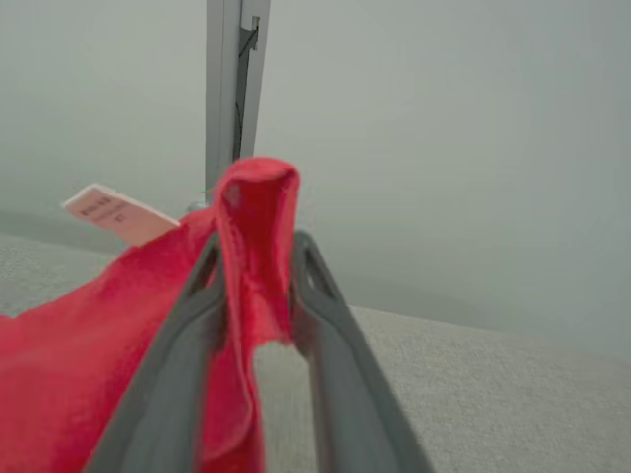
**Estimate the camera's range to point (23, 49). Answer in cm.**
Around 40.8 cm

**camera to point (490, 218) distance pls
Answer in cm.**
Around 53.7 cm

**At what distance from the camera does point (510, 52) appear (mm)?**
Around 406 mm

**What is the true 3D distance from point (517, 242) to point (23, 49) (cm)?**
Around 68.5 cm

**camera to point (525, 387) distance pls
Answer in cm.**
Around 30.4 cm

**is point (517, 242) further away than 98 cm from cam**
No

